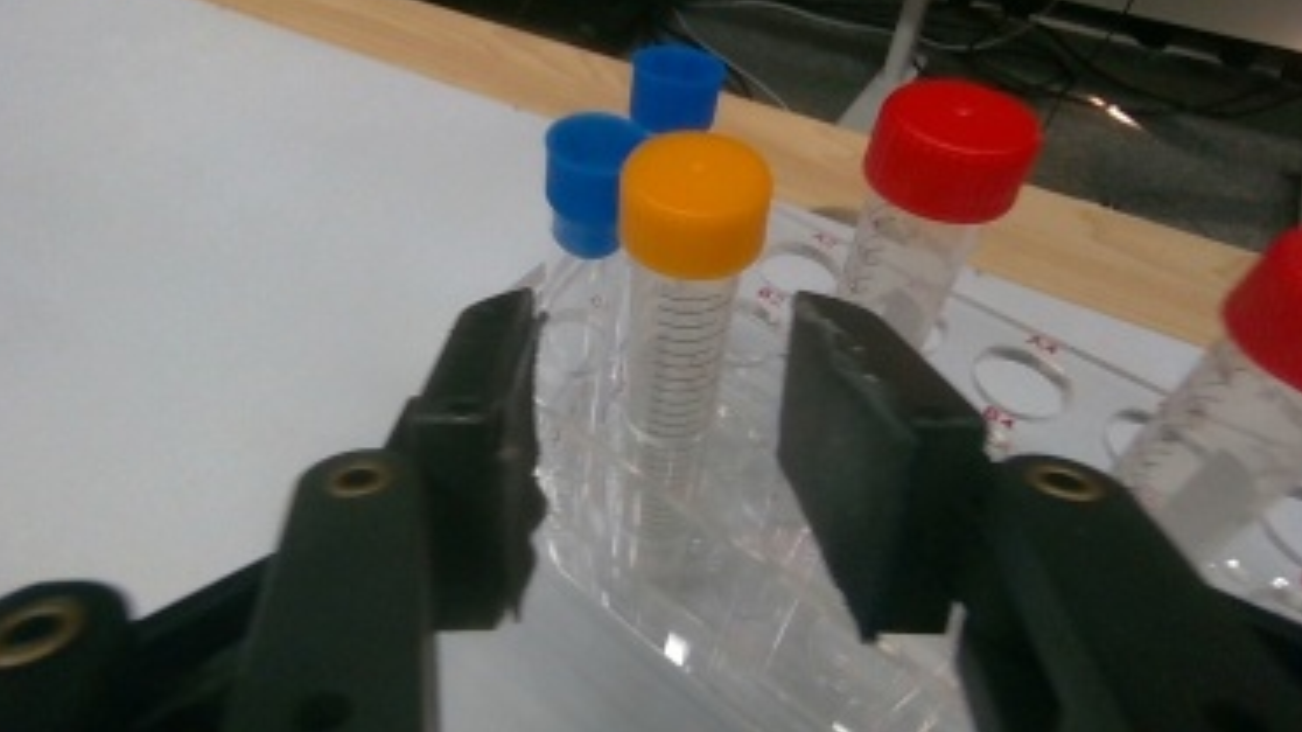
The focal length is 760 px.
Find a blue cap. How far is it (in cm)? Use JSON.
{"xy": [589, 138], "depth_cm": 11.9}
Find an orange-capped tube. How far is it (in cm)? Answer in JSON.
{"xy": [698, 183], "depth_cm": 10.4}
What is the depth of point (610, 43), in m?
1.61
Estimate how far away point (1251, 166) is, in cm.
138.3
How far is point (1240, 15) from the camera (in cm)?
120.9
